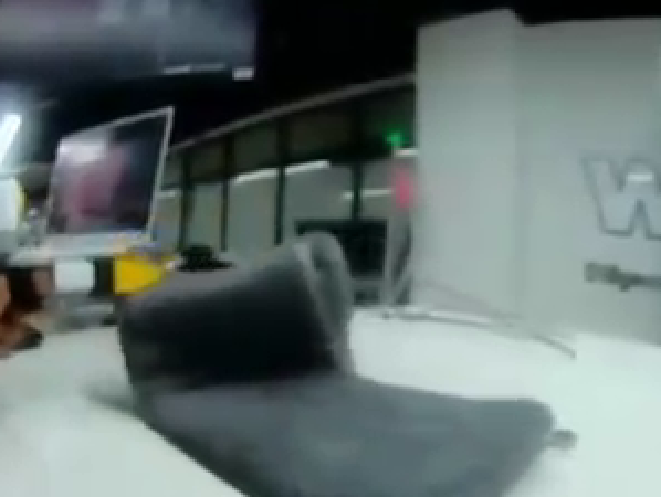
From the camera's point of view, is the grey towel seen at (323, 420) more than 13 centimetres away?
yes

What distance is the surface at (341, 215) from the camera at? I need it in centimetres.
~419.9 centimetres

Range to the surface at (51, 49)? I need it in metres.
~0.748 metres

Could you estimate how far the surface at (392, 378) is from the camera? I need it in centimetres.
~49.2 centimetres

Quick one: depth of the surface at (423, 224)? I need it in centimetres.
~331.3 centimetres

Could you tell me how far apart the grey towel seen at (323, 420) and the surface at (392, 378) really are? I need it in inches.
~9.2 inches

